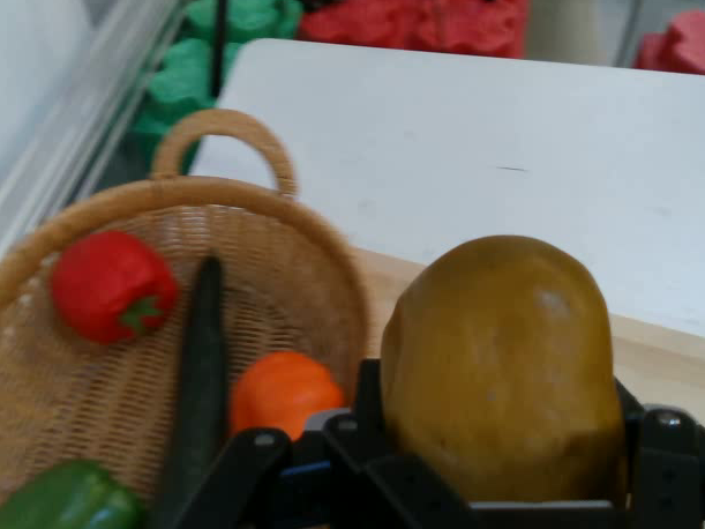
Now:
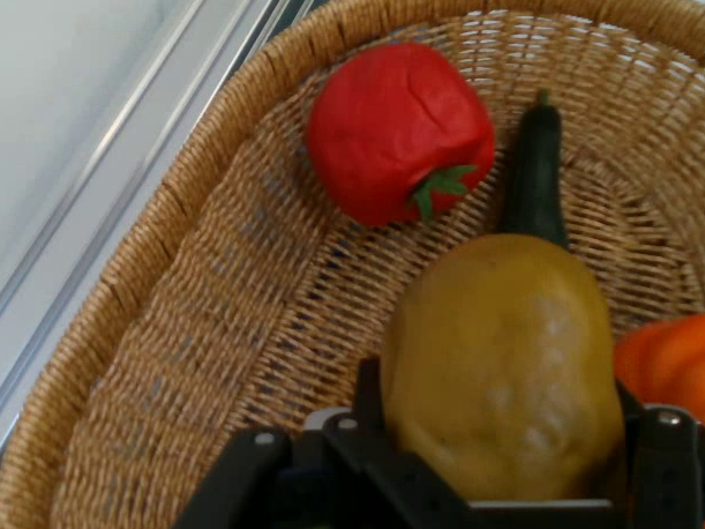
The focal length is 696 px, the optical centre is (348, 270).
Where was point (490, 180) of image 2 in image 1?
[183, 305]
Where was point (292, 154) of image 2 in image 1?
[45, 305]
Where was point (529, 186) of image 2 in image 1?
[200, 304]
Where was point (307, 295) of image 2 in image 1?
[65, 396]
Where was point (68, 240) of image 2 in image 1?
out of view
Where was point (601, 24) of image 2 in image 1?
[230, 207]
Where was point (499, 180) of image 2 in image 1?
[189, 304]
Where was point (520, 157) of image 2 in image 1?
[197, 288]
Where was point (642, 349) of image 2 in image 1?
[243, 379]
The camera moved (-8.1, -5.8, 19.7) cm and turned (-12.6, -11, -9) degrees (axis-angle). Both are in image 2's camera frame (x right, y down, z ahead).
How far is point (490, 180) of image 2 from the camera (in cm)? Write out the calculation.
Match in image 1: (183, 305)
Lens distortion: small
With the camera's turn undone = (183, 305) rotated by (12.6, 11, 9) degrees = (327, 136)
Disparity in x = 327 - 490 = -163 px
Pixels from centre = 327 - 348 = -21 px
Depth = (focal length * move right - pixels from centre * move ahead) / disparity = (696 * (-8.1) - (-21) * 19.7) / (-163) = (-5637.6 - (-413.7)) / (-163) = -5223.9 / (-163) = 32.0 cm
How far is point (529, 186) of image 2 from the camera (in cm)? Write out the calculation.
Match in image 1: (200, 304)
Lens distortion: small
With the camera's turn undone = (200, 304) rotated by (12.6, 11, 9) degrees = (343, 138)
Disparity in x = 343 - 529 = -186 px
Pixels from centre = 343 - 348 = -5 px
Depth = (focal length * move right - pixels from centre * move ahead) / disparity = (696 * (-8.1) - (-5) * 19.7) / (-186) = (-5637.6 - (-98.5)) / (-186) = -5539.1 / (-186) = 29.8 cm
